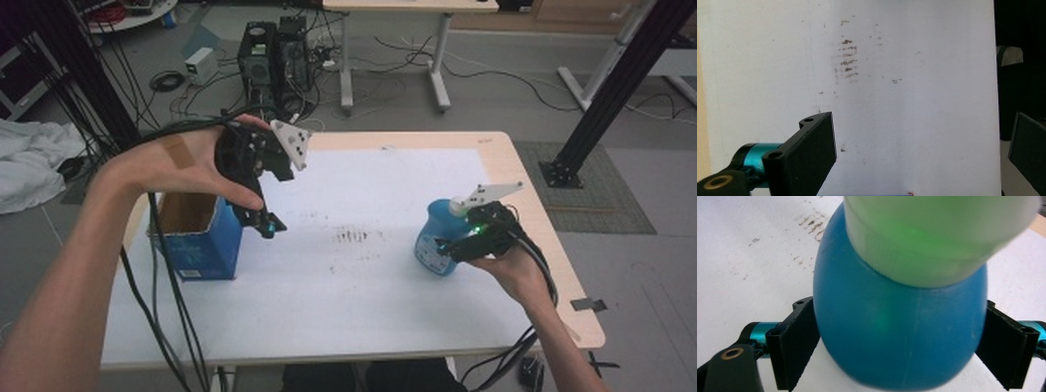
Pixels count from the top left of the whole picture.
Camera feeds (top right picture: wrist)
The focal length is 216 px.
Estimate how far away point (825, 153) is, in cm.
9.6
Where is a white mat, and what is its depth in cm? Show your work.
Location: (901, 99)
Opposite edges: (708, 118), (997, 118)
Apparent span = 997 − 708 = 289 px
Actual span ≈ 49.7 cm
Depth = focal length × actual span / apparent span = 216 × 49.7 / 289 = 37.1 cm
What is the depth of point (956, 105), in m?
0.346
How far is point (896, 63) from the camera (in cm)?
35.0
